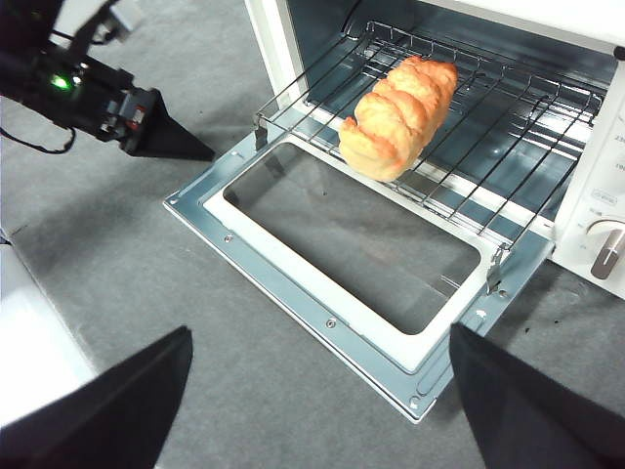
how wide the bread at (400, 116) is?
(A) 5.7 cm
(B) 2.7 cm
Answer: (A) 5.7 cm
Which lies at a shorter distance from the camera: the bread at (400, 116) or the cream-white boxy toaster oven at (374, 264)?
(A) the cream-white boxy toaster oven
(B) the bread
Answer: (B) the bread
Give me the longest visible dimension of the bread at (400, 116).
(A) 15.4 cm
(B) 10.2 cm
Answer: (B) 10.2 cm
